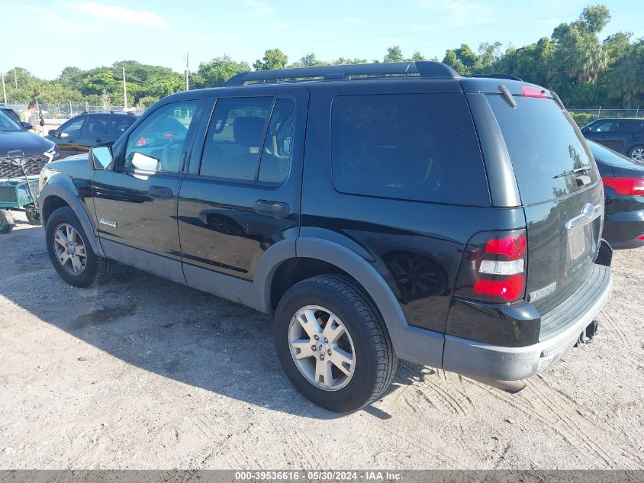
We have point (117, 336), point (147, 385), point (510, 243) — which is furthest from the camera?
point (117, 336)

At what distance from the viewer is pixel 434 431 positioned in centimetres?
295

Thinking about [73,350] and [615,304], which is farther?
[615,304]

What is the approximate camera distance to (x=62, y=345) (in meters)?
3.94

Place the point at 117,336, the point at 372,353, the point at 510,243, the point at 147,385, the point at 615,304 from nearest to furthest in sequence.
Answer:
the point at 510,243, the point at 372,353, the point at 147,385, the point at 117,336, the point at 615,304

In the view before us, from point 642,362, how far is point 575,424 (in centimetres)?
115

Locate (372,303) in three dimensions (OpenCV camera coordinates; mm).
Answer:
(287, 349, 2859)

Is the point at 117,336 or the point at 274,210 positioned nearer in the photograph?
the point at 274,210

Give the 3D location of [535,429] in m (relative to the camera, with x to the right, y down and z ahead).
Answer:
(1.26, 1.11, 2.99)

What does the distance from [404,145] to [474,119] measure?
39 cm

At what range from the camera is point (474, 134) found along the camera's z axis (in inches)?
97.0

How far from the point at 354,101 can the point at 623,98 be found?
57.6m

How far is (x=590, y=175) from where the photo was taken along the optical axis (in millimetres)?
3254

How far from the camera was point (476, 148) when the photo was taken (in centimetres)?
245

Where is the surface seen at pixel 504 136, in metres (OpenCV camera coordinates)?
(0.91, -0.52, 2.51)

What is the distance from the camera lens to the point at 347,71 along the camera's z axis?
10.4 feet

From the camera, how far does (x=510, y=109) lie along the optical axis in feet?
8.74

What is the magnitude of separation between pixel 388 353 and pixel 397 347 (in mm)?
103

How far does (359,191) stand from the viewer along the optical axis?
2.83 meters

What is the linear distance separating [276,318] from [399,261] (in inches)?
39.3

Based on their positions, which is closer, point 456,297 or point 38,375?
point 456,297

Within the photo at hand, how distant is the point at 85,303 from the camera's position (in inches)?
187

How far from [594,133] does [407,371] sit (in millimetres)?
15806
